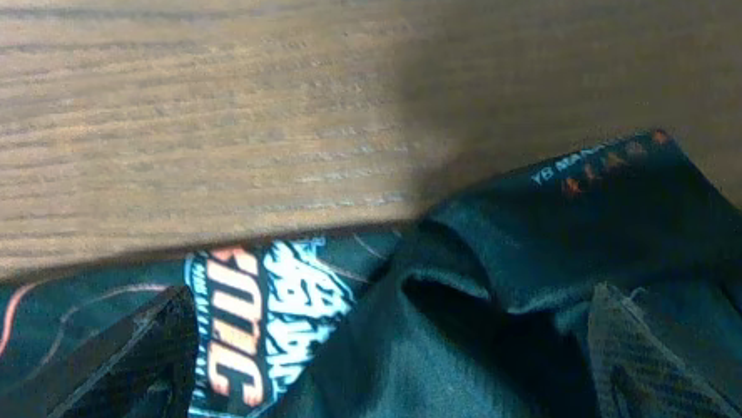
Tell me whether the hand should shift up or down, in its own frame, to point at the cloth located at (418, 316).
down
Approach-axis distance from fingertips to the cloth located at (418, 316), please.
about 31mm
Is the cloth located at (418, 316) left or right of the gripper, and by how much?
7mm right
